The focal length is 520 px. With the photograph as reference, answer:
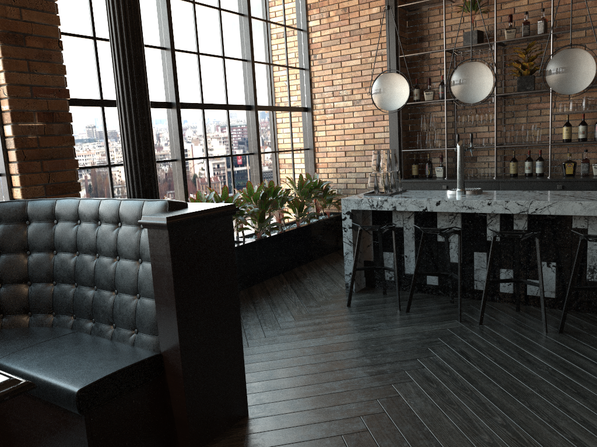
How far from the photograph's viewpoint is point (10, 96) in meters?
3.62

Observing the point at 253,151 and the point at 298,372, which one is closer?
the point at 298,372

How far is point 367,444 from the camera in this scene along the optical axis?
8.08 ft

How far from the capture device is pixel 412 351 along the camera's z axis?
11.4 feet

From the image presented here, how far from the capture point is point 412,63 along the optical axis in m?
6.60

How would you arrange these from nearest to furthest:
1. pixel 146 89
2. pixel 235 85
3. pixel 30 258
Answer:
pixel 30 258 → pixel 146 89 → pixel 235 85

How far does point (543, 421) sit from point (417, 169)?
433 cm

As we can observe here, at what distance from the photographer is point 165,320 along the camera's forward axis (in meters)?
2.40

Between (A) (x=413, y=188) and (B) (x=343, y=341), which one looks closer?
(B) (x=343, y=341)

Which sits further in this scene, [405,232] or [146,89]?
[405,232]

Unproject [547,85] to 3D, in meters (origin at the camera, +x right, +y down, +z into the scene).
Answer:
(2.78, -1.54, 5.78)

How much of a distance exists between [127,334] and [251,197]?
3112 millimetres

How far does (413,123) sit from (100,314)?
5.06 m

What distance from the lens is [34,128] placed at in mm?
3758

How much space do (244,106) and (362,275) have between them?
8.01 ft

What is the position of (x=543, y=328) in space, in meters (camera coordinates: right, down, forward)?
(1.75, 0.75, 3.69)

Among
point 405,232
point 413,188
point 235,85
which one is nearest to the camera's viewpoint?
point 405,232

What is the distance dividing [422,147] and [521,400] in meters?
4.16

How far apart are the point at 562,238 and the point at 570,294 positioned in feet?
1.77

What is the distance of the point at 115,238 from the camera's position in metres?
2.66

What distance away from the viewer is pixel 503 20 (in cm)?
592

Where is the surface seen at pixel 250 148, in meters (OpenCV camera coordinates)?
(-0.56, -0.90, 6.13)

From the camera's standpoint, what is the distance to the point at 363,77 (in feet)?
21.5
